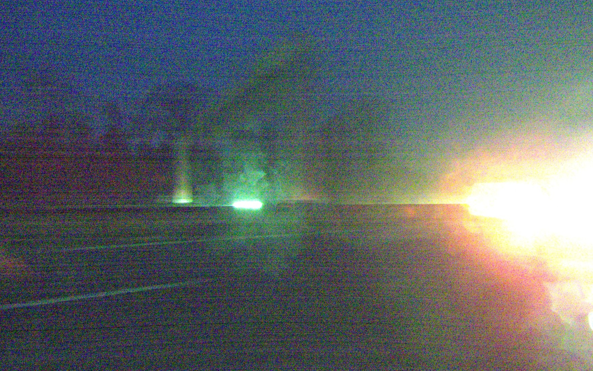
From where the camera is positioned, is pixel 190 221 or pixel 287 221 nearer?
pixel 190 221

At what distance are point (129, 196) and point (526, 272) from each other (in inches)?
1671

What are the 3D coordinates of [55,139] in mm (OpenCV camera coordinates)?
(-32266, -5892, 42466)

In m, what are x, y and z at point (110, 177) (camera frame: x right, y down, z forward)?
(-24.00, -1.03, 40.74)

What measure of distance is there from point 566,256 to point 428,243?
294 centimetres

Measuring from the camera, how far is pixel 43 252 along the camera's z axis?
23.9 ft

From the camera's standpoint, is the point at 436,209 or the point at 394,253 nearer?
the point at 394,253

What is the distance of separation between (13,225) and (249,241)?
565 cm

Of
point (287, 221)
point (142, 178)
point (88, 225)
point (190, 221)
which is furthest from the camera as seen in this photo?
point (142, 178)

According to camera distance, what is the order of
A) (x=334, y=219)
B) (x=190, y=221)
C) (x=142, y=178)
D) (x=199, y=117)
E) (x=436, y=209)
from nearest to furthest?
1. (x=190, y=221)
2. (x=334, y=219)
3. (x=436, y=209)
4. (x=199, y=117)
5. (x=142, y=178)

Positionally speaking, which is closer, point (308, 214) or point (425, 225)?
point (308, 214)

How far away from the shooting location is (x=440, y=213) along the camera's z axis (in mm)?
15693

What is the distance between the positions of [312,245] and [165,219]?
14.9ft

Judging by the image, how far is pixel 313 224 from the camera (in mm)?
11675

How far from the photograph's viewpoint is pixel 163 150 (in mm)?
56776

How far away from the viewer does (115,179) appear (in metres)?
40.8

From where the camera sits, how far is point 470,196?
12.5 meters

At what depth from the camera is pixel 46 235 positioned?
790 cm

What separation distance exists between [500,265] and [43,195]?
1998 inches

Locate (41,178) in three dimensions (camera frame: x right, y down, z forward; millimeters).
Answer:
(-32546, -874, 40511)

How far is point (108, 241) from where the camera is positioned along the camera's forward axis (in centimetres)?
829

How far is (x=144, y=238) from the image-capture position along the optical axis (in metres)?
8.74

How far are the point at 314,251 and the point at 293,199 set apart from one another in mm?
5594
